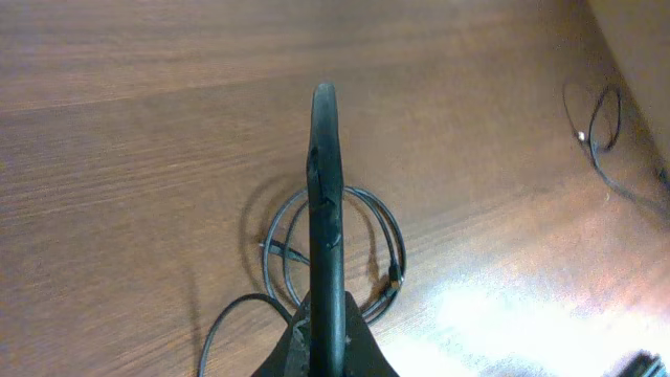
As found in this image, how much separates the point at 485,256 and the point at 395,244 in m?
0.155

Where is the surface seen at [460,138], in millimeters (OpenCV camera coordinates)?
(195, -79, 534)

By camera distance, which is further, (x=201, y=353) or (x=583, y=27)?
(x=583, y=27)

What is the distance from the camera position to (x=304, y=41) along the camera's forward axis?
1.516 ft

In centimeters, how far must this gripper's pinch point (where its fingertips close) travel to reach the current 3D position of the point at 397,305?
35.2

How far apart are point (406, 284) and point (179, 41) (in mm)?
402

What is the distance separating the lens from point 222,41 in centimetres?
41.4

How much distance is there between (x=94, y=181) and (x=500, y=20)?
0.727 metres

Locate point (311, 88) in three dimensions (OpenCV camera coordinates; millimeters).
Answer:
(-33, -133, 448)

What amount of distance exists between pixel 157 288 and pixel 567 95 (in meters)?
0.795

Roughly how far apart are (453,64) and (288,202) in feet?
1.259

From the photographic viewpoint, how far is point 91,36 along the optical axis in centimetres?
35.6

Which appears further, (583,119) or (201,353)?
(583,119)

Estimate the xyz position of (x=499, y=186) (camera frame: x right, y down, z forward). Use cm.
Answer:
(26.3, -0.4, 54.3)

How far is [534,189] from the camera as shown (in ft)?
1.889

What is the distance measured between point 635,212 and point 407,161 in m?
0.554

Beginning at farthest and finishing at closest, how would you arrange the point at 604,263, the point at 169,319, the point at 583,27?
the point at 583,27, the point at 604,263, the point at 169,319

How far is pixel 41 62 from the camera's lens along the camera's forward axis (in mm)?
332

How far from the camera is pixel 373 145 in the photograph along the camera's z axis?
465 mm

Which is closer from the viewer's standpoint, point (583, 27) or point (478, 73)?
point (478, 73)

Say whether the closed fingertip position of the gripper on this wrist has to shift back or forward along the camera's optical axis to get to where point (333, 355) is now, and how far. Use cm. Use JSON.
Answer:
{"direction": "back", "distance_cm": 3.4}

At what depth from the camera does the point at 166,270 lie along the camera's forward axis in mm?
331

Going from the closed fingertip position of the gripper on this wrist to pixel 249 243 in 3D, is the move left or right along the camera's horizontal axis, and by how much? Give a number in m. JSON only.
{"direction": "left", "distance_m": 0.093}

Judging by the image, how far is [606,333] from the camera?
56.1 centimetres

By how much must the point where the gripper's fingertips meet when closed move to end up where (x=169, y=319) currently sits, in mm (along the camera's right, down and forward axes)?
(-158, 91, 227)

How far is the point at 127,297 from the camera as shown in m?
0.313

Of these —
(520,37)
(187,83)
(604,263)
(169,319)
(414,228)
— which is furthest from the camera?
(520,37)
